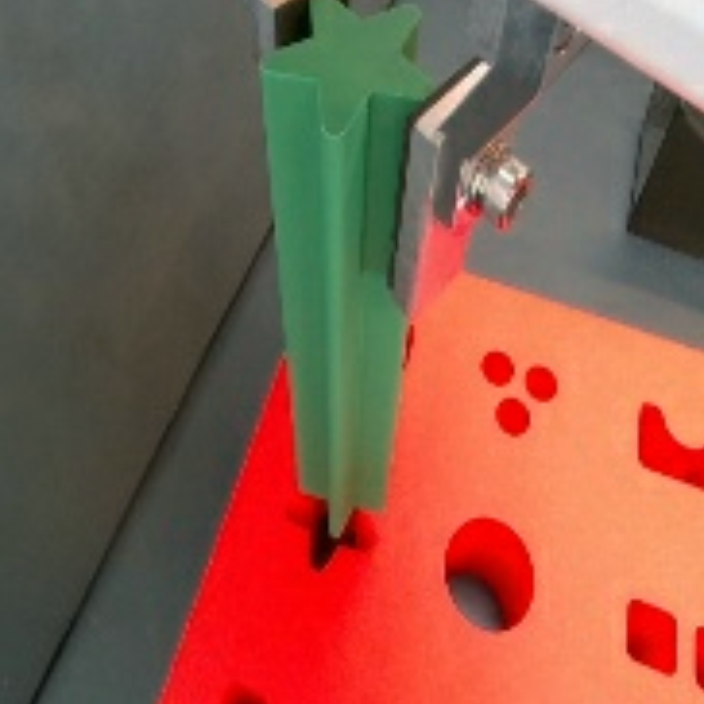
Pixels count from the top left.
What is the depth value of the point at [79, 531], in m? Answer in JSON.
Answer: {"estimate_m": 0.281}
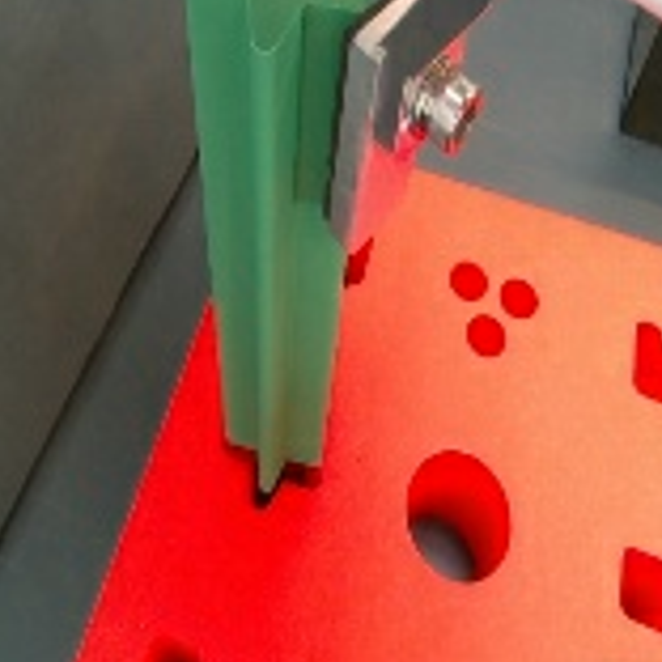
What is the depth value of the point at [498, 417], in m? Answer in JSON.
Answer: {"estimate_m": 0.254}
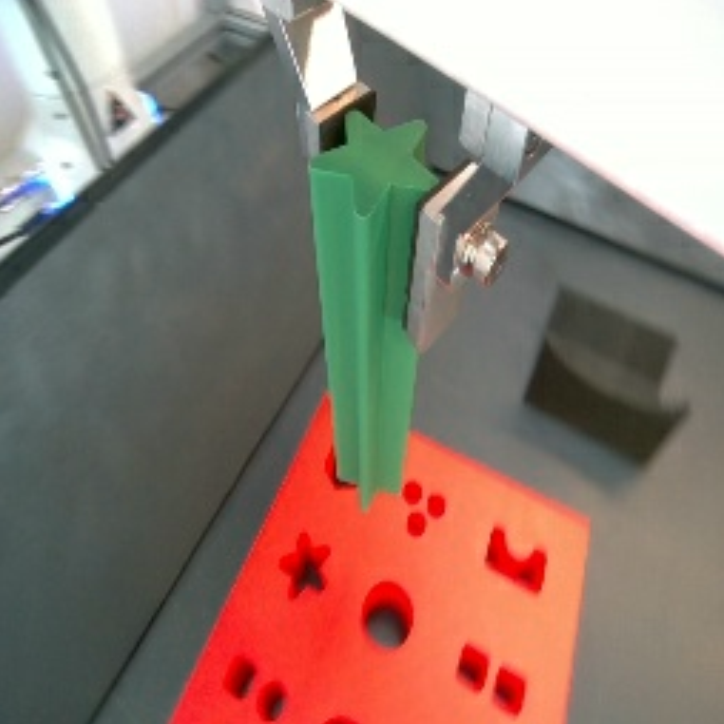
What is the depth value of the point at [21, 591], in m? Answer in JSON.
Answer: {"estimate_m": 0.302}
